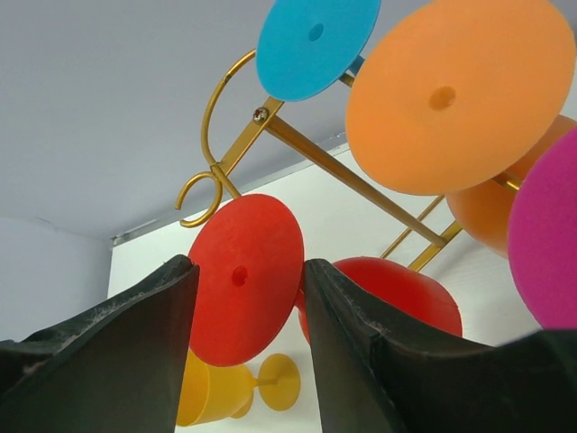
Work out whether the spot at (333, 308) or the spot at (23, 294) is the more distant one. Answer in a sentence. The spot at (23, 294) sits farther back.
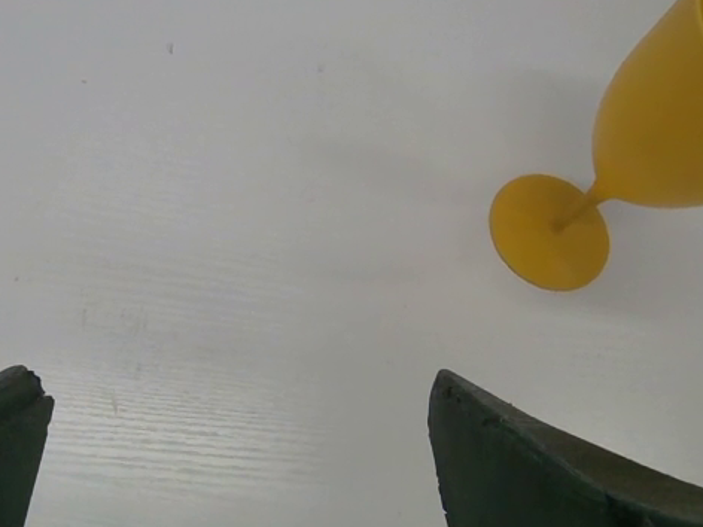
Work out whether the spot at (405, 414) or the spot at (513, 97) is the more distant one. Answer in a sentence. The spot at (513, 97) sits farther back.
